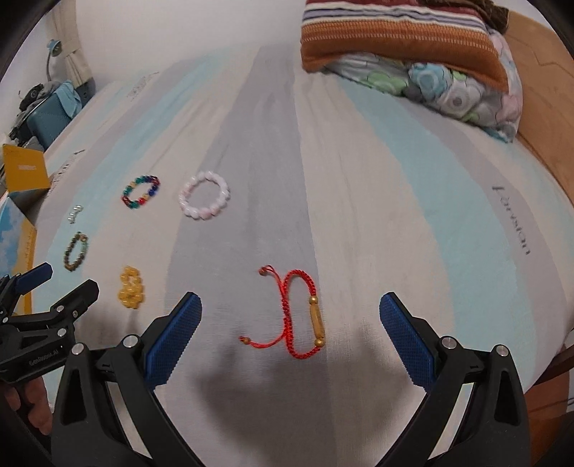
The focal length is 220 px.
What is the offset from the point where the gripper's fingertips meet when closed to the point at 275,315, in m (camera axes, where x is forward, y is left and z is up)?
(0.053, 0.017, -0.034)

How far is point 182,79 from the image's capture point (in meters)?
0.61

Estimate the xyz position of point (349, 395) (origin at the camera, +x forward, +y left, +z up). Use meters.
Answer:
(0.142, -0.046, -0.131)

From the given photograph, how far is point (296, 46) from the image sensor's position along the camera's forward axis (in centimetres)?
72.9

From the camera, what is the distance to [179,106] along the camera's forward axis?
18.07 inches

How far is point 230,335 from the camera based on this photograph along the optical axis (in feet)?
0.56

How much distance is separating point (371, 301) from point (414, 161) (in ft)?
0.81

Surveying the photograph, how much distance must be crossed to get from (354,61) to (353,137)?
41.9 centimetres

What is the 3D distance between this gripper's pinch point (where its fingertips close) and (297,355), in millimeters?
70

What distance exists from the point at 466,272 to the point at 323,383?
0.651 feet

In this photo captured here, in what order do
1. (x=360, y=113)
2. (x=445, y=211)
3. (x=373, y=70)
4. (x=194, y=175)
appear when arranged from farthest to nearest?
(x=373, y=70)
(x=360, y=113)
(x=194, y=175)
(x=445, y=211)

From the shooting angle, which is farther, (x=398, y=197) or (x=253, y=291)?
(x=398, y=197)

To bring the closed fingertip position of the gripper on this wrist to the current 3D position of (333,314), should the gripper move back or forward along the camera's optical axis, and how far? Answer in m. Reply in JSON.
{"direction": "forward", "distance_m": 0.052}

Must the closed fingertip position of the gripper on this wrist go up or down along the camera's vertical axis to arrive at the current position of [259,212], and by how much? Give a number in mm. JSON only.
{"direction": "up", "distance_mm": 61}

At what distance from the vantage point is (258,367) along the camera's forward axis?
15.7 cm

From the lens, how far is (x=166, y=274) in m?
0.20

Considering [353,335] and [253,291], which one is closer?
[353,335]

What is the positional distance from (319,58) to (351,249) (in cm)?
68.0

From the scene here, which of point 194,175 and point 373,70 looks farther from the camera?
point 373,70

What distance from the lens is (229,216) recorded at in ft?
0.79

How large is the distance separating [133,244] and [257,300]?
6.71 inches

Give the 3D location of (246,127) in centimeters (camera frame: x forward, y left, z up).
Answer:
(36.3, 8.6, 19.4)

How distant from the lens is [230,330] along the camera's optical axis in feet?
0.57

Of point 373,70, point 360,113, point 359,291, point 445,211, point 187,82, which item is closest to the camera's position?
point 359,291

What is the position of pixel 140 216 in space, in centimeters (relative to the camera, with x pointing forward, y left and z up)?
(24.1, 20.2, 2.4)

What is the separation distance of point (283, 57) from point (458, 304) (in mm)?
934

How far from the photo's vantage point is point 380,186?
0.883ft
